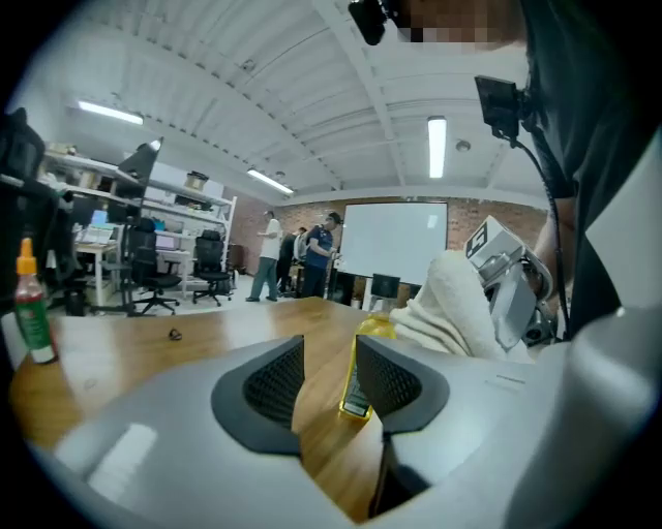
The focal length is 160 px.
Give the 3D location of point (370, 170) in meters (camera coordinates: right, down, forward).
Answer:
(0.832, -1.858, 2.898)

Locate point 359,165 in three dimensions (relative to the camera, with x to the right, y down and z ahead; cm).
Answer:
(57.8, -189.8, 279.5)

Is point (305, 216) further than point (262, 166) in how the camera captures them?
Yes

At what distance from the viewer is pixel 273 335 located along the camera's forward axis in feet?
1.157

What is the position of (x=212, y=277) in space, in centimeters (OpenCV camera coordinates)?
(-175.1, 24.2, 200.3)

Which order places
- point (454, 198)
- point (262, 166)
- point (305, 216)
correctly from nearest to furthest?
point (454, 198) → point (262, 166) → point (305, 216)

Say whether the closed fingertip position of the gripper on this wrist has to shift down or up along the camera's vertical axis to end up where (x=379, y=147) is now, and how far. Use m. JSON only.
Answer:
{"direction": "up", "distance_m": 1.930}

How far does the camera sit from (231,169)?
3052mm

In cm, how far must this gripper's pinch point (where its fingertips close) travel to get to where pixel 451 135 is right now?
278.5

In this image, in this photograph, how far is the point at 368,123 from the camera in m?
1.731

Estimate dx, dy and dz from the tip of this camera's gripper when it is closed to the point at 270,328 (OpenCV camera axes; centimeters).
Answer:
(-16.9, 12.8, 27.9)

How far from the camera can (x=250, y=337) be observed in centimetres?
31.9

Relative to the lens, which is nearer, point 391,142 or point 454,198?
point 391,142

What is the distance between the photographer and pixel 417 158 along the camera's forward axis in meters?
2.215

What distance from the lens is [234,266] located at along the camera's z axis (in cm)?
507.3

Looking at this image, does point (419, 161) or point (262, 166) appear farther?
point (262, 166)

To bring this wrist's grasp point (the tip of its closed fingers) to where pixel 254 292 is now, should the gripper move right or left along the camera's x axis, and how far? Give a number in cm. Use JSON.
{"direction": "left", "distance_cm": 134.1}

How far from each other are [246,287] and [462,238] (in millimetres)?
4609

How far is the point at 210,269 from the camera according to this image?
7.484 feet

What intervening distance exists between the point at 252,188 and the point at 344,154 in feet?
8.734

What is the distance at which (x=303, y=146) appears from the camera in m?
2.355

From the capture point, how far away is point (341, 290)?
2.910 meters

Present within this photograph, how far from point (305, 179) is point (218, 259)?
2.746 metres

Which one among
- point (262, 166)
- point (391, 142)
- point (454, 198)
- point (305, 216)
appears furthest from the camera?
point (305, 216)

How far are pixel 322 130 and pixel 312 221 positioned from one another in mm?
2264

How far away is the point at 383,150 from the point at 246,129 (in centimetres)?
230.7

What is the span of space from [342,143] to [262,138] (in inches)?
55.84
